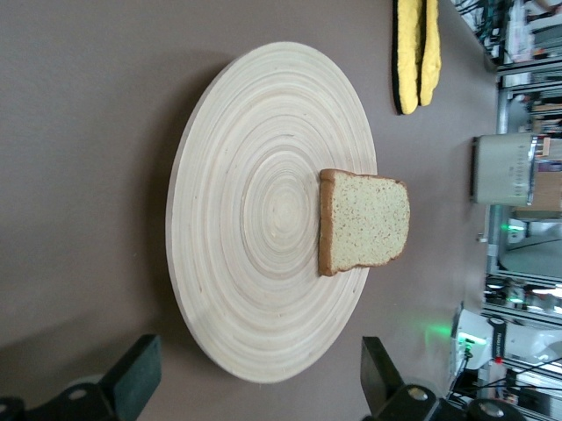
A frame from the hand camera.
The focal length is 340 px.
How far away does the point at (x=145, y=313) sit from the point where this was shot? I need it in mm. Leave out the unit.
230
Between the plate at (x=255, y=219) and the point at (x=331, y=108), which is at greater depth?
point at (x=331, y=108)
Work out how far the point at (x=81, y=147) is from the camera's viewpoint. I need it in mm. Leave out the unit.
190
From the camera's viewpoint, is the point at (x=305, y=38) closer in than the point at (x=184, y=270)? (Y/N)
N.
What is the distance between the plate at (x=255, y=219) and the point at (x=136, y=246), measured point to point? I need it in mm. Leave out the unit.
106
